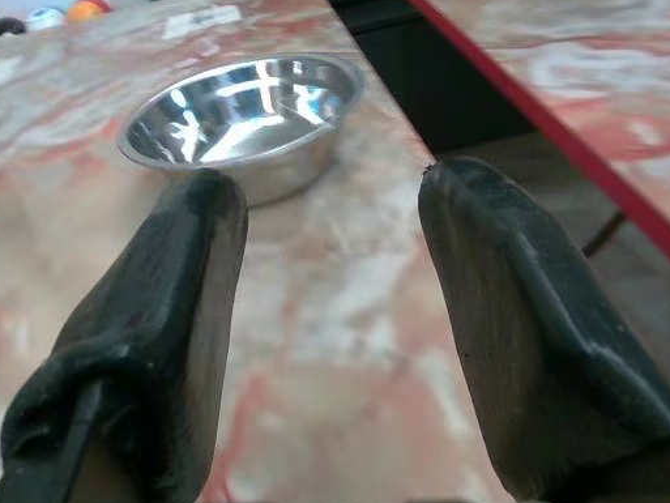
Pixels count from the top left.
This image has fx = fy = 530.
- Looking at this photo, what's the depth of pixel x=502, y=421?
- 0.071 metres
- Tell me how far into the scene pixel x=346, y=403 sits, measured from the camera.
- 0.201 metres
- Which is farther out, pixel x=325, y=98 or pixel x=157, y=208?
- pixel x=325, y=98
